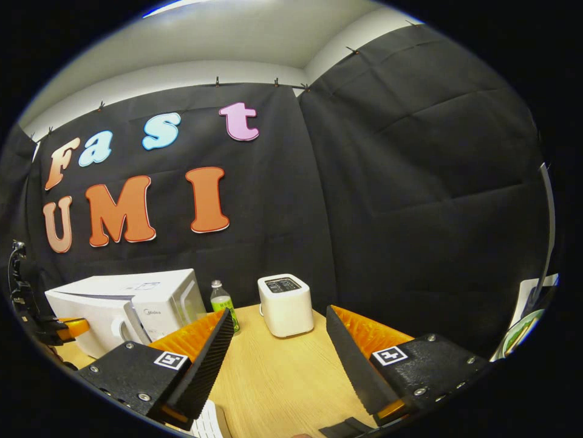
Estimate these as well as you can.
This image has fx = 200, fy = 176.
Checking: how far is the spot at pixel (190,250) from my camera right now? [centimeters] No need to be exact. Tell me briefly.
The depth of the spot at pixel (190,250) is 67 cm.
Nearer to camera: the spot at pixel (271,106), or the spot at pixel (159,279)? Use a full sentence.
Looking at the spot at pixel (271,106) and the spot at pixel (159,279), what sits nearer the lens is the spot at pixel (159,279).
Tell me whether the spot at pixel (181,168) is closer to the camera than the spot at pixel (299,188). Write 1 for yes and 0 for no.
1
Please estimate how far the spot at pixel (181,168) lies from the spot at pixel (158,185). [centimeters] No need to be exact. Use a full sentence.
The distance of the spot at pixel (181,168) from the spot at pixel (158,185) is about 13 cm.
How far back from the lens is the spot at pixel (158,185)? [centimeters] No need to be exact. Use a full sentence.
The camera is separated from the spot at pixel (158,185) by 64 cm.
